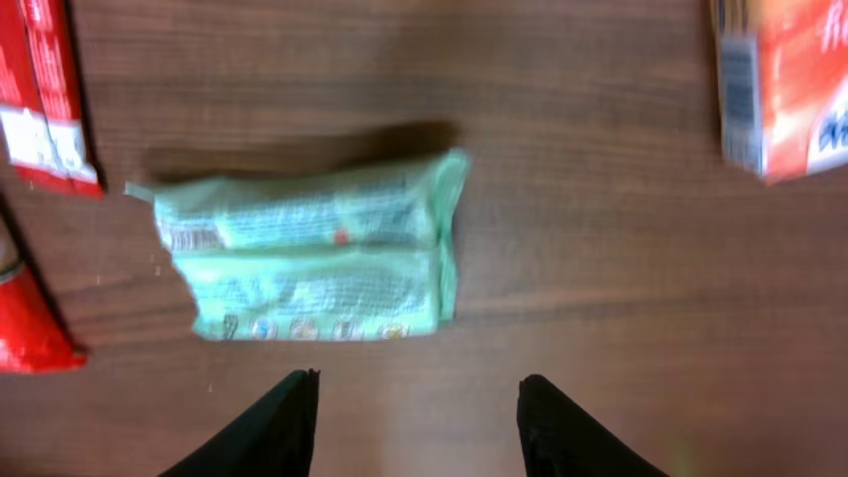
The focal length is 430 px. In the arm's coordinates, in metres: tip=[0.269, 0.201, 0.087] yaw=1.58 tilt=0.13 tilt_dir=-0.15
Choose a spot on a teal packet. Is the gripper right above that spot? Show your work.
Teal packet: pixel (313, 256)
Spot straight below the gripper: (425, 231)
Offset right in the image ~ -0.043 m
Offset up in the image ~ -0.014 m
Image right, in the arm's axes = (cos(yaw), sin(yaw)) = (cos(1.58), sin(1.58)) = (-0.009, 1.000)
Image up, in the arm's axes = (-sin(yaw), cos(yaw)) = (-1.000, -0.009)
Move = offset right * image right + offset up * image up = -0.043 * (-0.009, 1.000) + (-0.014) * (-1.000, -0.009) = (0.014, -0.043) m
Goal = tip + move = (0.269, 0.201) + (0.014, -0.043) = (0.283, 0.158) m
Distance to move = sqrt(0.014**2 + (-0.043)**2) = 0.045 m
Lined up (within 0.02 m)? 0.045 >= 0.02, so no
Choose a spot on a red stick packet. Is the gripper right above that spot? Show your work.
Red stick packet: pixel (48, 147)
Spot straight below the gripper: (425, 231)
Offset right in the image ~ -0.145 m
Offset up in the image ~ 0.021 m
Image right, in the arm's axes = (cos(yaw), sin(yaw)) = (cos(1.58), sin(1.58)) = (-0.009, 1.000)
Image up, in the arm's axes = (-sin(yaw), cos(yaw)) = (-1.000, -0.009)
Move = offset right * image right + offset up * image up = -0.145 * (-0.009, 1.000) + 0.021 * (-1.000, -0.009) = (-0.020, -0.145) m
Goal = tip + move = (0.269, 0.201) + (-0.020, -0.145) = (0.249, 0.056) m
Distance to move = sqrt((-0.020)**2 + (-0.145)**2) = 0.146 m
Lined up (within 0.02 m)? 0.146 >= 0.02, so no
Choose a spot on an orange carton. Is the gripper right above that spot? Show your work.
Orange carton: pixel (782, 37)
Spot straight below the gripper: (425, 231)
Offset right in the image ~ 0.095 m
Offset up in the image ~ 0.065 m
Image right, in the arm's axes = (cos(yaw), sin(yaw)) = (cos(1.58), sin(1.58)) = (-0.009, 1.000)
Image up, in the arm's axes = (-sin(yaw), cos(yaw)) = (-1.000, -0.009)
Move = offset right * image right + offset up * image up = 0.095 * (-0.009, 1.000) + 0.065 * (-1.000, -0.009) = (-0.066, 0.094) m
Goal = tip + move = (0.269, 0.201) + (-0.066, 0.094) = (0.203, 0.295) m
Distance to move = sqrt((-0.066)**2 + 0.094**2) = 0.115 m
Lined up (within 0.02 m)? 0.115 >= 0.02, so no
